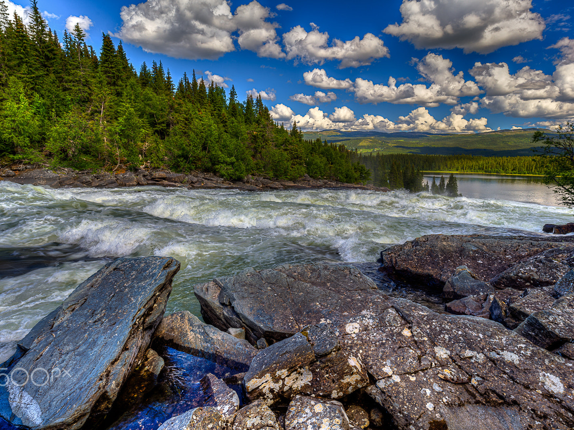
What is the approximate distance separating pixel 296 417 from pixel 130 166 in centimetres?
5364

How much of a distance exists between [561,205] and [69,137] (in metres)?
72.8

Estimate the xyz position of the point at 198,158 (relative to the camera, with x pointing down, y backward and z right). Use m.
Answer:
(-12.90, -57.85, -20.28)

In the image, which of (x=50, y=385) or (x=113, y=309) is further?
(x=113, y=309)

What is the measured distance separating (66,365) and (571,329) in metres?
7.79

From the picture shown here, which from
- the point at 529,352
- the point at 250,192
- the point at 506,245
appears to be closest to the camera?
the point at 529,352

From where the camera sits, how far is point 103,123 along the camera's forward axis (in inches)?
1979

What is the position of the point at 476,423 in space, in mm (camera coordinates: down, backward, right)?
(2566, -2996, 2342)

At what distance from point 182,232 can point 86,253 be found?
466 cm

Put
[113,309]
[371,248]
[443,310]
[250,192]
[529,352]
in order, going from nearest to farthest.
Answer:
[529,352] < [113,309] < [443,310] < [371,248] < [250,192]

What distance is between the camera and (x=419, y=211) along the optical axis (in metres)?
24.0

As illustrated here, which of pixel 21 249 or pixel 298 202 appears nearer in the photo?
pixel 21 249

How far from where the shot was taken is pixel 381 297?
17.8 feet

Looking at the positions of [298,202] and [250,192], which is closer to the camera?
[298,202]

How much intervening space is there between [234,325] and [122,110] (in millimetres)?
64414

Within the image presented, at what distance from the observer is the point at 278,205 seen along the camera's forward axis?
25021 mm

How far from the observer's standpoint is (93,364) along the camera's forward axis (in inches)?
153

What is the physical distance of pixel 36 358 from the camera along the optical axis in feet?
13.1

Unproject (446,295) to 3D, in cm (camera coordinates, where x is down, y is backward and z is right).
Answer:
(232, -708, 463)

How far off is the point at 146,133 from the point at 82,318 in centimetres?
5998

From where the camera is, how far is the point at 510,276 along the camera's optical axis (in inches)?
263

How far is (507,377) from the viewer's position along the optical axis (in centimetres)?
336

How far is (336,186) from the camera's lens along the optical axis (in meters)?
70.6
